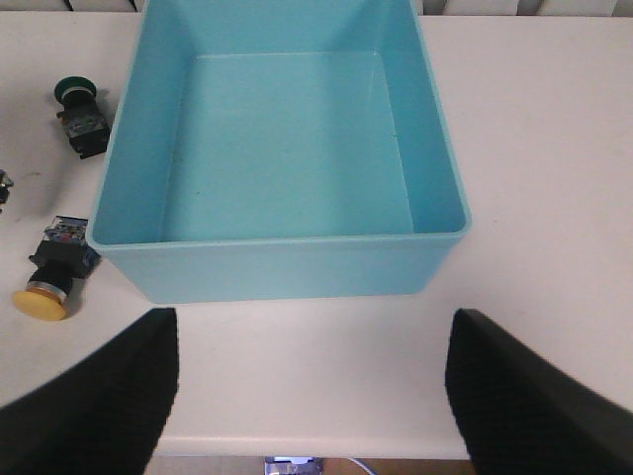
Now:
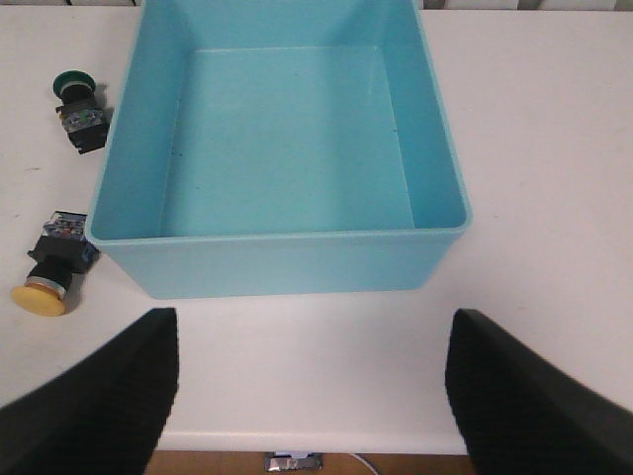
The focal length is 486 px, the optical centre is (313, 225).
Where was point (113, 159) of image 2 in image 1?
[114, 163]
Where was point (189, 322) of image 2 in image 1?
[188, 326]
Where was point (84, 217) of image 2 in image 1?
[85, 221]
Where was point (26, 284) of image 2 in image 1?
[26, 289]
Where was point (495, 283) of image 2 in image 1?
[494, 288]
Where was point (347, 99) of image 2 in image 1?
[347, 104]
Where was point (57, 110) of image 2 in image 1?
[59, 115]
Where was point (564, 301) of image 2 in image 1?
[563, 306]
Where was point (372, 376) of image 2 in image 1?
[372, 381]
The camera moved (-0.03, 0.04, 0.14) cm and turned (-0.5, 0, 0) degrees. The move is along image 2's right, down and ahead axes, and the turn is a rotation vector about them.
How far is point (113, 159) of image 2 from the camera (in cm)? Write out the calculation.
Match in image 1: (114, 163)
Lens distortion: small
With the camera's turn undone = (114, 163) rotated by (0.5, 0, 0) degrees = (114, 159)
Parallax in x = 114 − 113 = 1 px, too small to triangulate
Depth by eye ≈ 33.9 cm
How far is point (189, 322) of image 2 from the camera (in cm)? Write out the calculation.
Match in image 1: (188, 326)
Lens distortion: small
With the camera's turn undone = (188, 326) rotated by (0.5, 0, 0) degrees = (188, 322)
Parallax in x = 188 − 189 = -1 px, too small to triangulate
Depth by eye ≈ 38.2 cm
